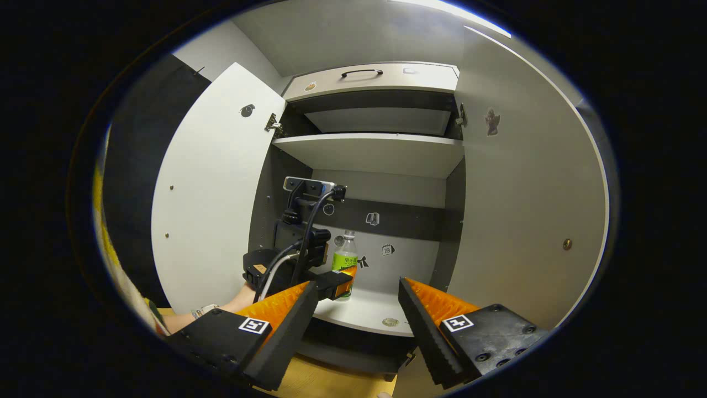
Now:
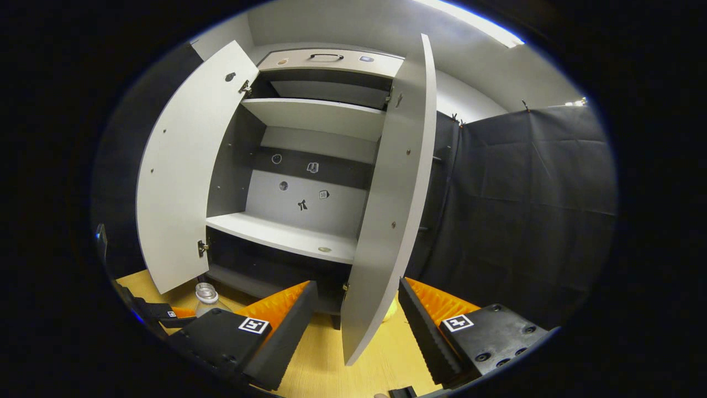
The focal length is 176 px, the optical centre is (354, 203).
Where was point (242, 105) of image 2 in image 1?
[275, 146]
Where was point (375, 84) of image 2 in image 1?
[432, 103]
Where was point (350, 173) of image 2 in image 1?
[418, 222]
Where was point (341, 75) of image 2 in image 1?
[386, 95]
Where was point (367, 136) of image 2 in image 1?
[435, 173]
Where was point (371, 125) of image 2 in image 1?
[439, 159]
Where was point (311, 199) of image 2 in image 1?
[372, 256]
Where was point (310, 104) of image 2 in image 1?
[359, 140]
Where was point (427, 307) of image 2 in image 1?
on the gripper
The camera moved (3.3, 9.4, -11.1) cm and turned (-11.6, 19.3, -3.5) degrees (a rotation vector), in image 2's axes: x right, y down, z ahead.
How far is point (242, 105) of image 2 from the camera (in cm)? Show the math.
Match in image 1: (275, 146)
Lens distortion: too large to triangulate
Estimated depth ≈ 40.3 cm
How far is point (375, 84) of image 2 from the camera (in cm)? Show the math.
Match in image 1: (432, 103)
Lens distortion: too large to triangulate
Estimated depth ≈ 46.1 cm
